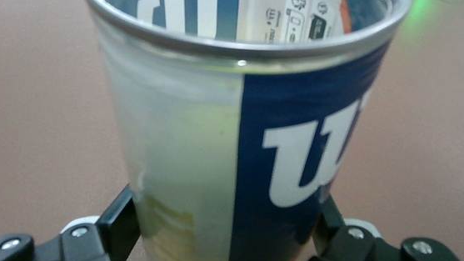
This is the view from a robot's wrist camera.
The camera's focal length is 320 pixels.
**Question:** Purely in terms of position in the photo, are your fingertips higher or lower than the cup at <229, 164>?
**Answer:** Lower.

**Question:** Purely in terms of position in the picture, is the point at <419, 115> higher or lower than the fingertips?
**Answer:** Higher.

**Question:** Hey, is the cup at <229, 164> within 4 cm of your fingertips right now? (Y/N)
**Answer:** N.

